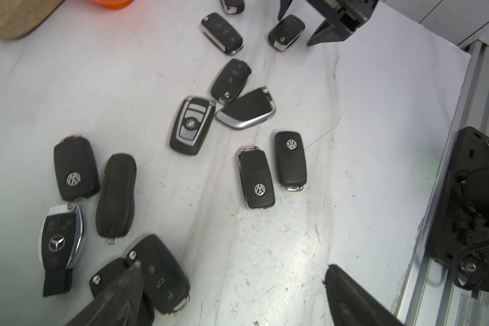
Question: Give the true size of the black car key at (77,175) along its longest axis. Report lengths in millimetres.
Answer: 64 mm.

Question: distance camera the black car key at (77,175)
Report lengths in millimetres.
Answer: 188 mm.

